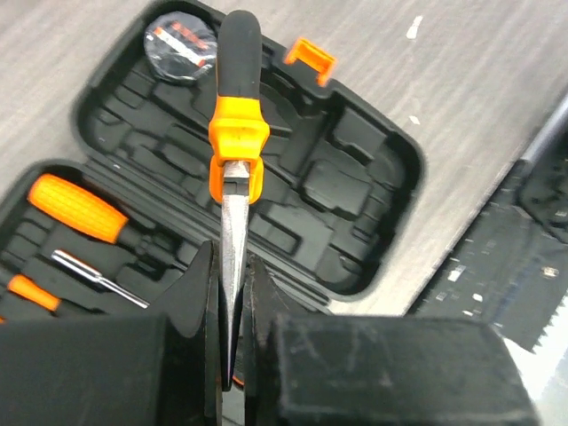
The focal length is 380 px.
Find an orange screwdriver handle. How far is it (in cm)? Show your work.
Location: (59, 197)
Opposite edges: (33, 184), (120, 230)
Size in the image = √((120 - 33)² + (230 - 184)²) = 98 px
Real size ≈ 6.4 cm
Depth = focal length × real size / size in the image = 380 × 6.4 / 98 = 24.8 cm
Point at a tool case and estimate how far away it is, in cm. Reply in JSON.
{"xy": [343, 160], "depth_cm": 30.8}
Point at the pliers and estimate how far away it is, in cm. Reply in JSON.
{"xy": [239, 128], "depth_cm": 12.6}
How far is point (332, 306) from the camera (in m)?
0.31
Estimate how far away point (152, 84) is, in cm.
29.9
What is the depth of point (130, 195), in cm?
26.2
